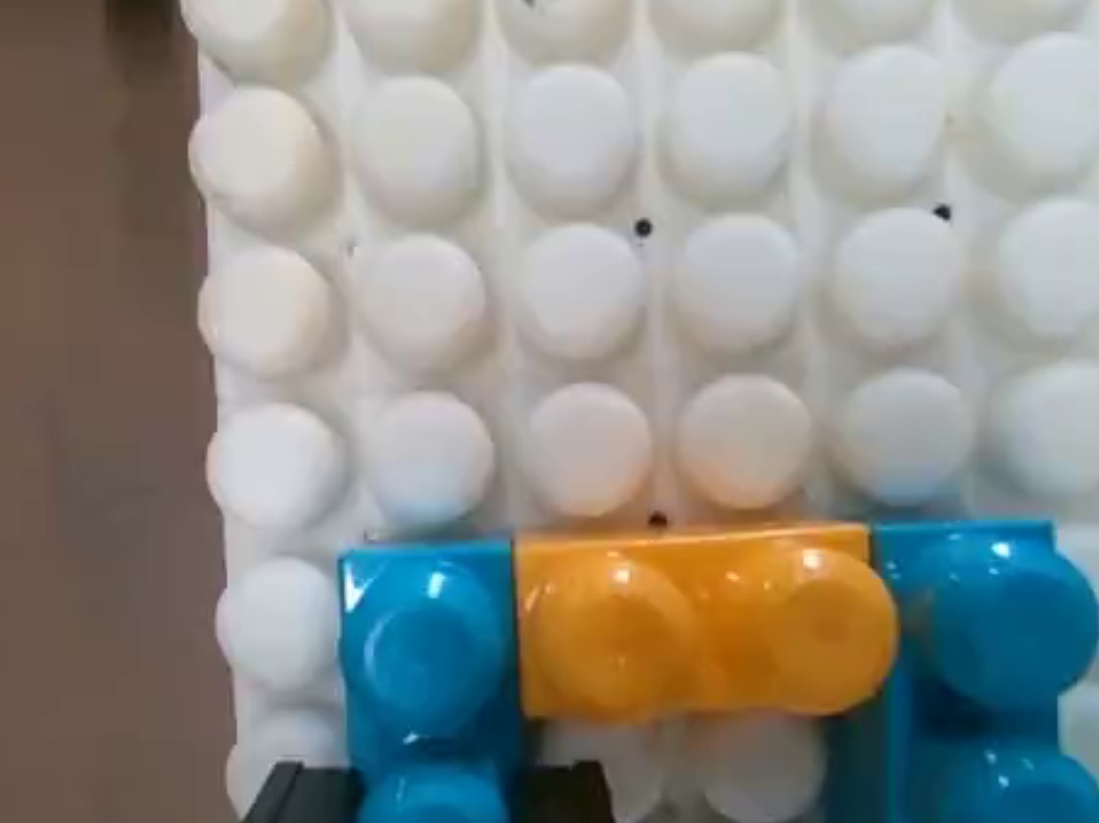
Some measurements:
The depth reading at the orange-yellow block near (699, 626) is 15.4cm.
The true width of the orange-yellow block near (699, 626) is 3.0cm.
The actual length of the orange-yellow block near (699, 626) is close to 6.0cm.
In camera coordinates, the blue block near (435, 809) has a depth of 13.0cm.
